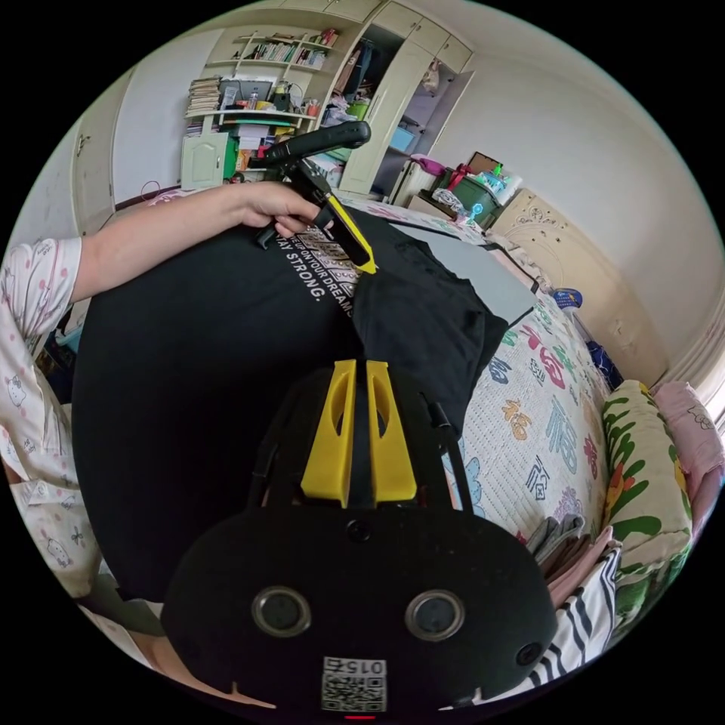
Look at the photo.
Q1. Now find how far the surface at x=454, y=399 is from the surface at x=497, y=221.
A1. 3.268 m

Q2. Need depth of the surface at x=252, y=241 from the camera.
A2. 0.399 m

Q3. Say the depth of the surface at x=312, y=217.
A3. 0.338 m

